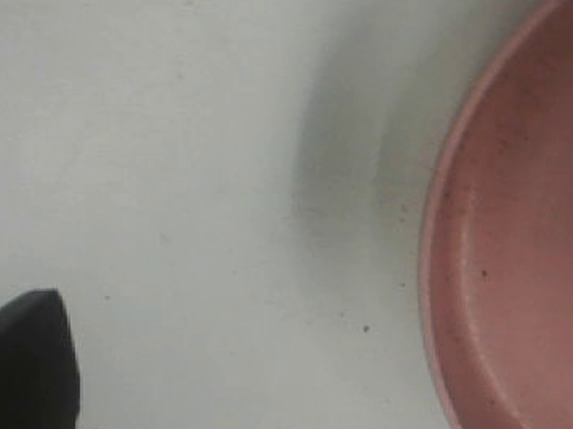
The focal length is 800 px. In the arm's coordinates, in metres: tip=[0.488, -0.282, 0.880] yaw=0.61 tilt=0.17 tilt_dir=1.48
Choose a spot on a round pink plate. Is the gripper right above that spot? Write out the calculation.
Round pink plate: pixel (559, 252)
Spot straight below the gripper: (313, 131)
Gap right in the picture ~ 0.077 m
Gap up in the picture ~ -0.039 m
Picture right, in the arm's axes = (cos(yaw), sin(yaw)) = (cos(0.61), sin(0.61)) = (0.820, 0.573)
Picture up, in the arm's axes = (-sin(yaw), cos(yaw)) = (-0.573, 0.820)
Move = gap right * picture right + gap up * picture up = 0.077 * (0.820, 0.573) + (-0.039) * (-0.573, 0.820) = (0.085, 0.012) m
New position = tip + move = (0.488, -0.282) + (0.085, 0.012) = (0.573, -0.270) m
Length of the move = sqrt(0.085**2 + 0.012**2) = 0.086 m
Lined up (within 0.02 m)? 0.086 >= 0.02, so no
